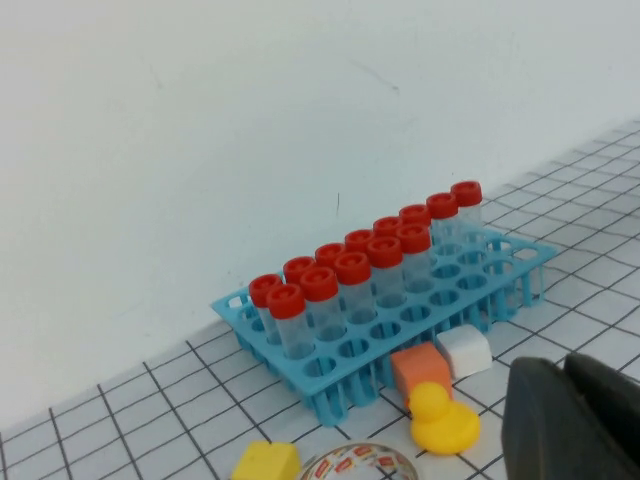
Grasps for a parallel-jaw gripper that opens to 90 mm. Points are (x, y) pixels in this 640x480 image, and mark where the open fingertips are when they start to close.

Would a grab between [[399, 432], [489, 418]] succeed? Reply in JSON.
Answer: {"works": true}

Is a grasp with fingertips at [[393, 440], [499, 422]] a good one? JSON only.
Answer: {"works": true}

